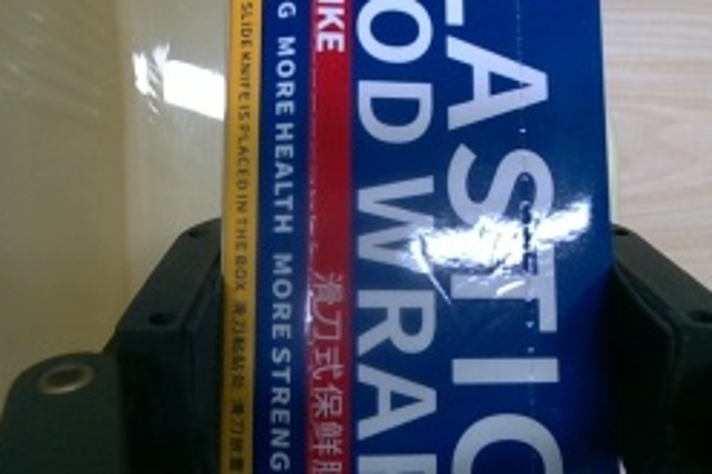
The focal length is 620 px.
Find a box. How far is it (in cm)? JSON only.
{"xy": [417, 452], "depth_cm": 8.4}
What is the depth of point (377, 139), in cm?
9.0
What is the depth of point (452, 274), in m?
0.09
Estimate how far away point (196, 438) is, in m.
0.08
